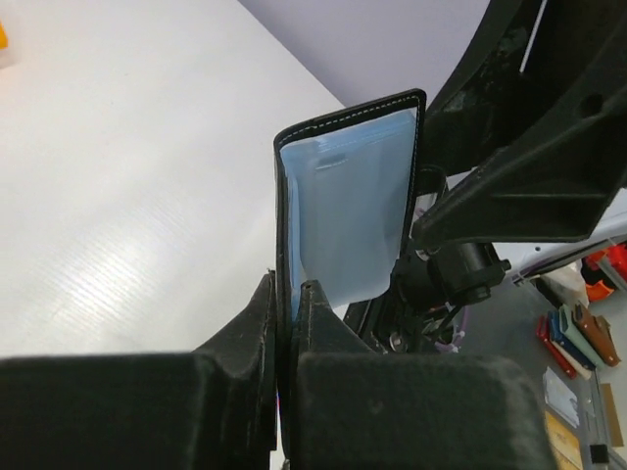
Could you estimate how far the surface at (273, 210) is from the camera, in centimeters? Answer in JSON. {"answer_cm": 47.9}
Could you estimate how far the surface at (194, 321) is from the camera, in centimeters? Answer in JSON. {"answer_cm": 35.4}
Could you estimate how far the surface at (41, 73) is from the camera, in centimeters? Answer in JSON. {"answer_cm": 37.5}
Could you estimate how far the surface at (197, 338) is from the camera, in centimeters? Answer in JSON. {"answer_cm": 34.9}
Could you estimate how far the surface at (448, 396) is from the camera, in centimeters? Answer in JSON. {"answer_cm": 3.1}
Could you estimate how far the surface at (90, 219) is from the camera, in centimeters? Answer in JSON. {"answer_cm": 33.9}
